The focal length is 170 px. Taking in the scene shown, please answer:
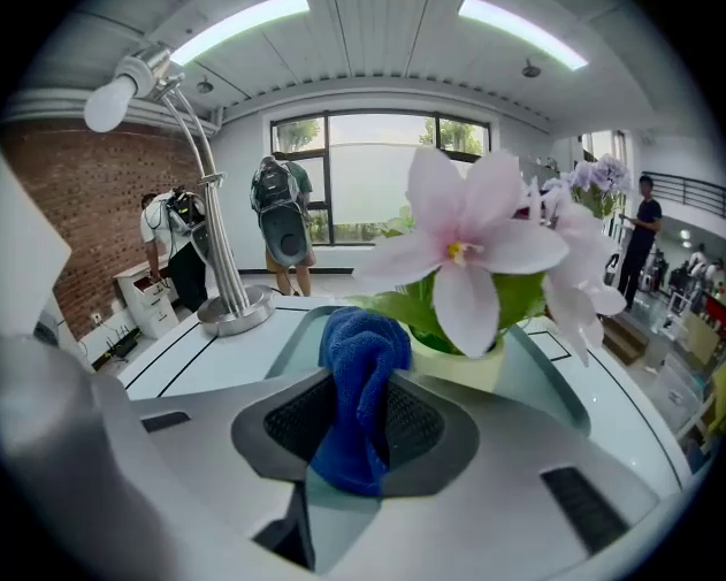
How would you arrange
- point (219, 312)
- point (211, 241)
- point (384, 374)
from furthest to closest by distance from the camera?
point (219, 312)
point (211, 241)
point (384, 374)

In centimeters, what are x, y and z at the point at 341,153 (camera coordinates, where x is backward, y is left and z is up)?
(-227.7, 33.5, 213.7)

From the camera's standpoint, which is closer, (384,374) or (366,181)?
(384,374)

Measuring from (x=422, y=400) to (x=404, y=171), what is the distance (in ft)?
10.036

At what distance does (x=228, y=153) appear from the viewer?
196.6 cm

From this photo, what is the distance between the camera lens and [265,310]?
278mm

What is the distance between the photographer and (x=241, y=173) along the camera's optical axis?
2.129 meters

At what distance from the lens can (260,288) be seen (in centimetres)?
33.1

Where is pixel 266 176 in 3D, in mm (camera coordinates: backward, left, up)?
(-1069, 730, 862)

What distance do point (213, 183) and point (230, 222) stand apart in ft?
10.542

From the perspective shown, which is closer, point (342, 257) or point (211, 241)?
point (211, 241)

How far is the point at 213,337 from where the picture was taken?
0.753ft

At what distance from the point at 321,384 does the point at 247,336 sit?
0.746 feet

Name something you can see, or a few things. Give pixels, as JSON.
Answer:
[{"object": "blue cloth", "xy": [363, 337]}]

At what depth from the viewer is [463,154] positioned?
84.61 inches

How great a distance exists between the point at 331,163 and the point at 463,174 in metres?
2.140

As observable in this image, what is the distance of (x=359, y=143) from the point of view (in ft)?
7.255

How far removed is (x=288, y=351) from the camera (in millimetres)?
205
